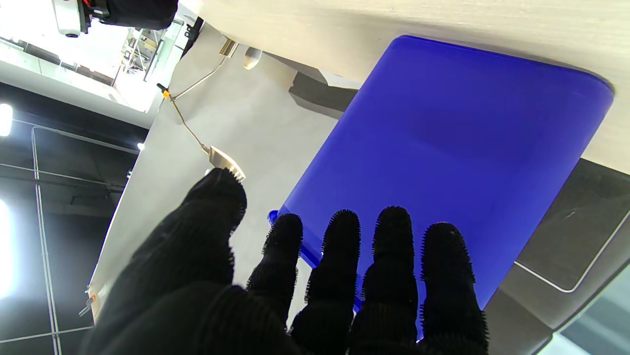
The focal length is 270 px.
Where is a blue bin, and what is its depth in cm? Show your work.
Position in the image: (462, 133)
Endpoints: (348, 107), (534, 229)
Span in the image = √((534 - 348)² + (229 - 107)²) = 222 px
Actual span ≈ 19.5 cm
Distance = focal length · actual span / span in the image = 270 · 19.5 / 222 = 23.7 cm
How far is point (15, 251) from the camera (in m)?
2.530
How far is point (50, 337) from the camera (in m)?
2.139
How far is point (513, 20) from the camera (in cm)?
17.9
